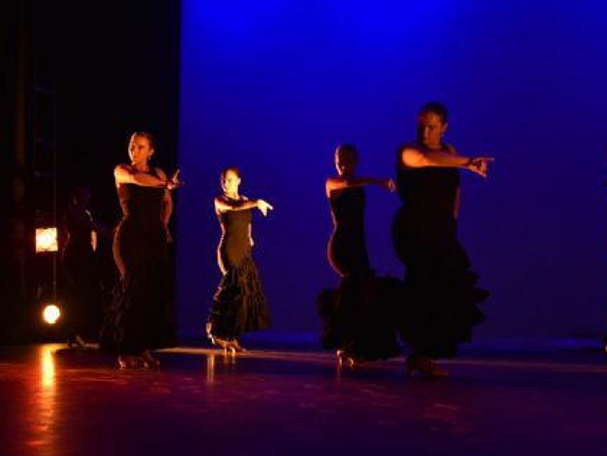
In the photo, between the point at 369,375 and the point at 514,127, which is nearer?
the point at 369,375

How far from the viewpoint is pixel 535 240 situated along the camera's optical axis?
10.4 m

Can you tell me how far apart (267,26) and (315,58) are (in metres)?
0.58

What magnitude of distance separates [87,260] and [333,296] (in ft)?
9.18

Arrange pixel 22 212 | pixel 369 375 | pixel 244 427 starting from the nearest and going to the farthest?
pixel 244 427
pixel 369 375
pixel 22 212

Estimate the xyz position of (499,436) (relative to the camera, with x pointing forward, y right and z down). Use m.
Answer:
(4.61, 0.72, 0.77)

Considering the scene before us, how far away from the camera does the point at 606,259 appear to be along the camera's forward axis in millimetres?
10217

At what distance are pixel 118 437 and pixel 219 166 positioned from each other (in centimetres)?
730

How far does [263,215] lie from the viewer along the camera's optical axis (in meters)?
11.4

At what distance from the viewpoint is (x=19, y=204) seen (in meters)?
10.1

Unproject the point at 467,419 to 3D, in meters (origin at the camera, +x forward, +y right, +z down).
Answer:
(5.08, 0.67, 0.77)

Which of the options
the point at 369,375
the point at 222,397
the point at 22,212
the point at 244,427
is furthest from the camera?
the point at 22,212

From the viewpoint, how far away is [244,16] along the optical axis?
1164 cm

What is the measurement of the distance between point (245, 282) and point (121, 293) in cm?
194

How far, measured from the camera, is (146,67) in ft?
36.0

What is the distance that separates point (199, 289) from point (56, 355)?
311cm

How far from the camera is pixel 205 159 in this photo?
38.6 ft

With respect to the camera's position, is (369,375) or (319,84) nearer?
(369,375)

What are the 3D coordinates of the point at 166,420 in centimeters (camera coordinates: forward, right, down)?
(500, -55, 78)

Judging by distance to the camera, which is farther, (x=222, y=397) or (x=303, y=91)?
(x=303, y=91)

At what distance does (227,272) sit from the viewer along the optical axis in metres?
9.33

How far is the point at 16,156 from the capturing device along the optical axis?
32.9 feet

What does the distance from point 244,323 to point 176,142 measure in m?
2.64
